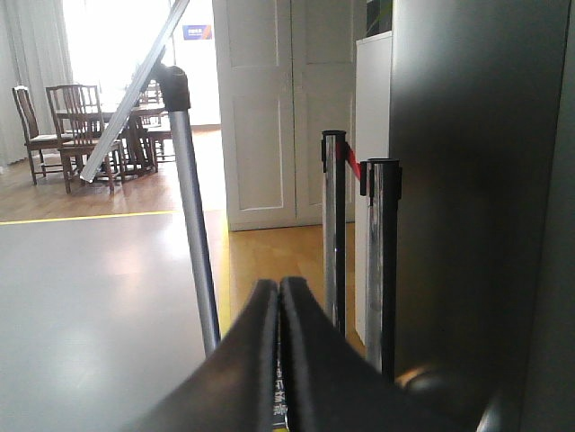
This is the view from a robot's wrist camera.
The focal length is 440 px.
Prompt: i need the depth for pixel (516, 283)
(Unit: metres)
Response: Roughly 0.671m.

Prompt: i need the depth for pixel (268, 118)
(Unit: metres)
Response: Roughly 2.621m.

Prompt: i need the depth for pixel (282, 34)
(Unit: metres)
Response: Roughly 2.514m.

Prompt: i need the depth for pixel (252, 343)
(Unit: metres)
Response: Roughly 0.084m.

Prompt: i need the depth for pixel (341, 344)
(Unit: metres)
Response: Roughly 0.083m.

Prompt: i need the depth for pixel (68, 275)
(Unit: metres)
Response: Roughly 2.443m.

